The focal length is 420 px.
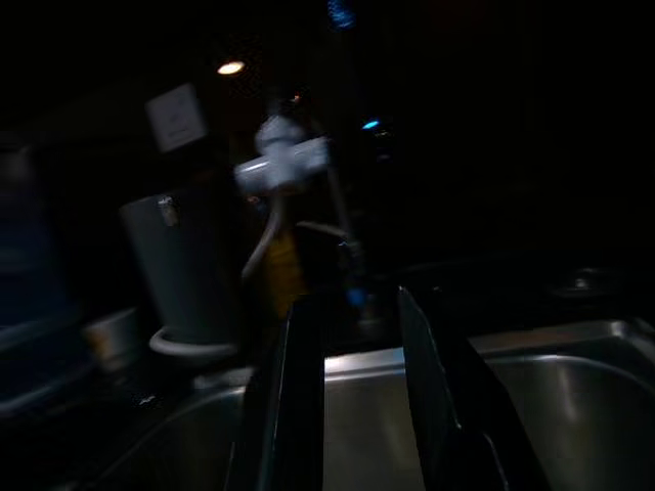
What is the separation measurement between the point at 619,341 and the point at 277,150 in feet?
1.07

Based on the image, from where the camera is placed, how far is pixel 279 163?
0.35m

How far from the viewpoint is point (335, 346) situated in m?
0.47

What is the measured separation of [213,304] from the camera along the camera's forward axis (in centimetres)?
52.5

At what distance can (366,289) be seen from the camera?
452 mm

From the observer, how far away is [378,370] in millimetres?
421

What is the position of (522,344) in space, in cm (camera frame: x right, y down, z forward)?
(18.1, 9.7, 37.7)

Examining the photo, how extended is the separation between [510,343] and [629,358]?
9.1 centimetres

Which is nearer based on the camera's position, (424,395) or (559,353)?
(424,395)

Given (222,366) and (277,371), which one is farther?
(222,366)

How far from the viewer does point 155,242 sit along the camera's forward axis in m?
0.51

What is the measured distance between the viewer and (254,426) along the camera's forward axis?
6.7 cm

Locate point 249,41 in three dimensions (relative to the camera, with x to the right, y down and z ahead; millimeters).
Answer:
(-106, -272, 565)

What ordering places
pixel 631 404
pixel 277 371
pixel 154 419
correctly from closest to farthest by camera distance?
pixel 277 371 < pixel 631 404 < pixel 154 419

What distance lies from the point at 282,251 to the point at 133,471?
0.28 meters

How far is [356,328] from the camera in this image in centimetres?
49.7

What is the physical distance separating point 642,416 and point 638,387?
0.067 feet

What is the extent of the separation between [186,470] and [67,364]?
0.30m

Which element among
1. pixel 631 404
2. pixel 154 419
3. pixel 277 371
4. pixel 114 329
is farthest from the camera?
pixel 114 329

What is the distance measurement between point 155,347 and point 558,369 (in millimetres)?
450

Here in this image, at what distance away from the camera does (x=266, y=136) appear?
357 mm

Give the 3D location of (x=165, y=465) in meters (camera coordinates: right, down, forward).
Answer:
(-0.174, 0.247, 0.443)
